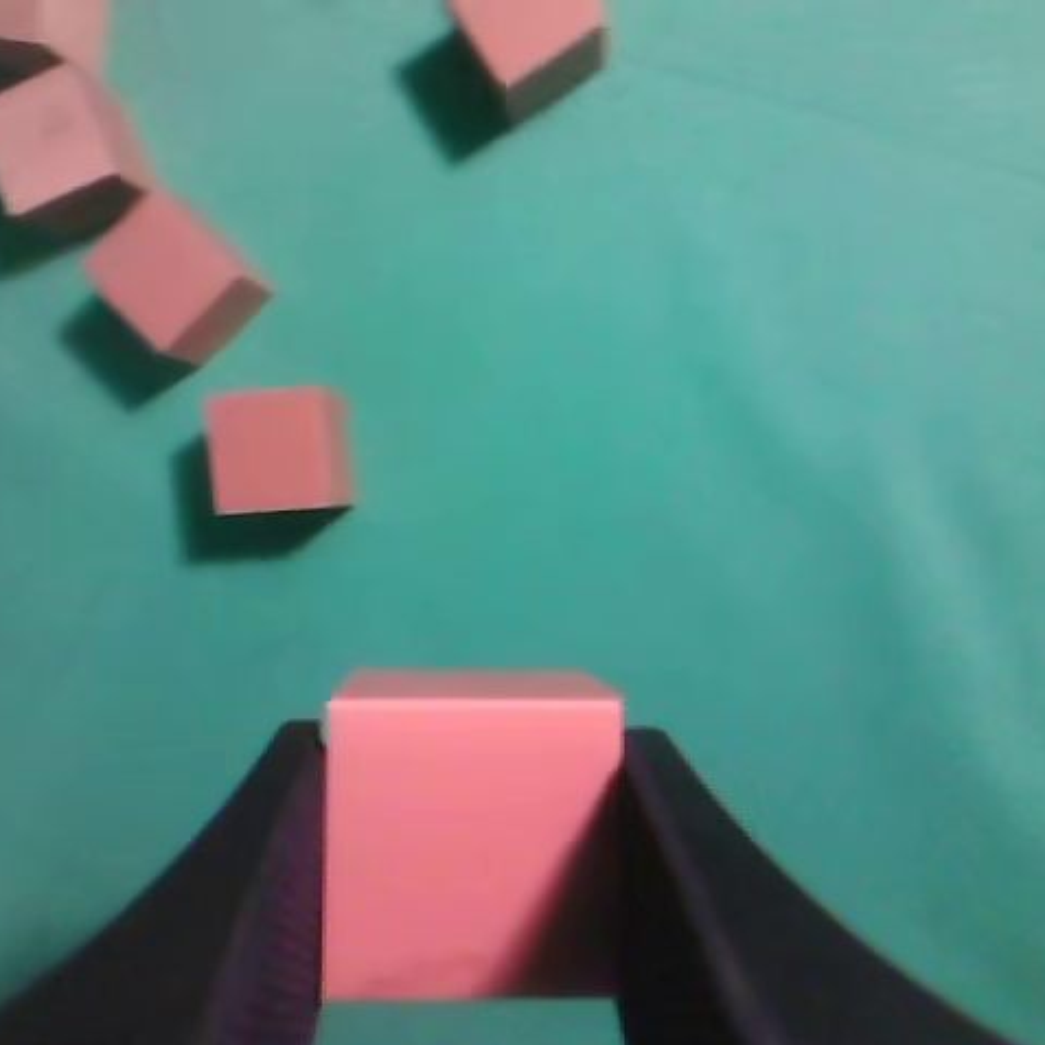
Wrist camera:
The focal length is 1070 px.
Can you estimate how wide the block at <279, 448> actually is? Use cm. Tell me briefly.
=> Maybe 3.6 cm.
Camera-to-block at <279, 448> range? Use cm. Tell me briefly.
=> 26.8 cm from the camera.
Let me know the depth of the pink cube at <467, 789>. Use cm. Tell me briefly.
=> 11.0 cm.
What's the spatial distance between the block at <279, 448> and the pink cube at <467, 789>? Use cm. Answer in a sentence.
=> It comes to 17.0 cm.
